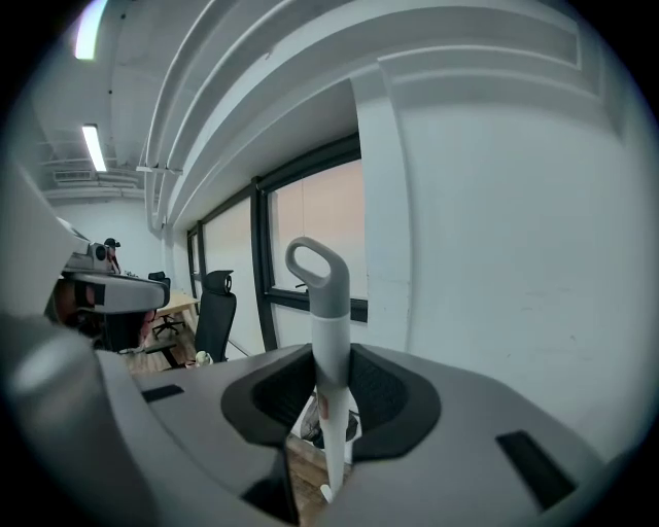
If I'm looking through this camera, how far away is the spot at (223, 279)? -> 0.869m
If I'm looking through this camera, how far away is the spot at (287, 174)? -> 0.859m
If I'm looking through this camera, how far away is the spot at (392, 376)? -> 0.061m
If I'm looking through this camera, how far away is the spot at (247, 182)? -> 1.090m
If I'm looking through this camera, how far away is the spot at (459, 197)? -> 0.294m
